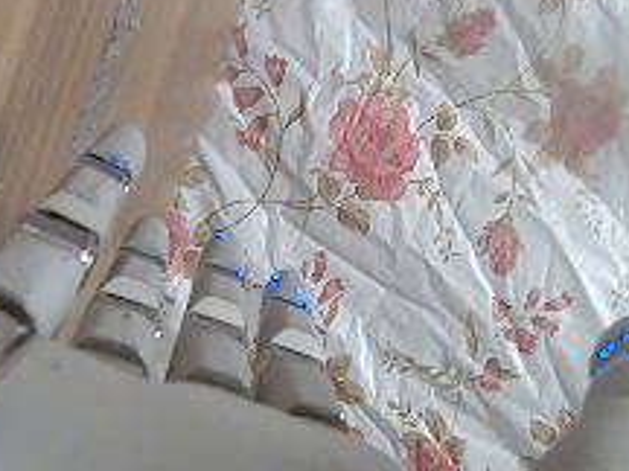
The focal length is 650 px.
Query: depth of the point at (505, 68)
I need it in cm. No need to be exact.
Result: ~55 cm
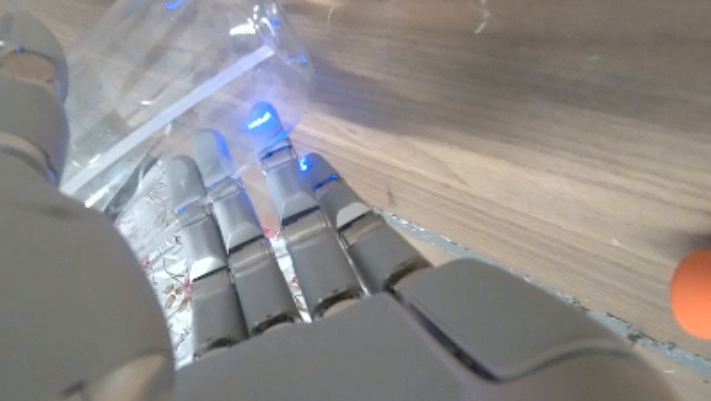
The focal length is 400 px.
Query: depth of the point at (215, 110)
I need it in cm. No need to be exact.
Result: ~14 cm
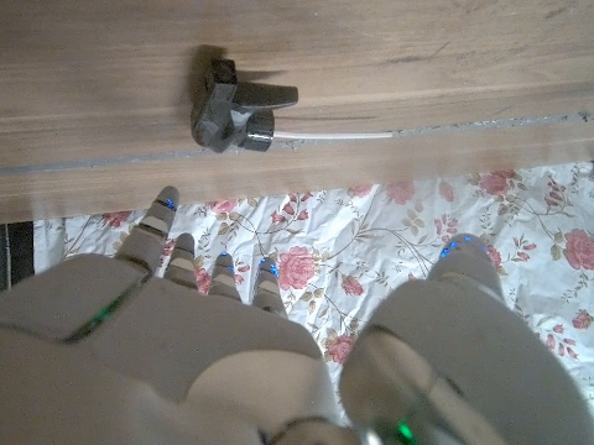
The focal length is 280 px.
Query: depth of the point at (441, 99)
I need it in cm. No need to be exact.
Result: ~26 cm
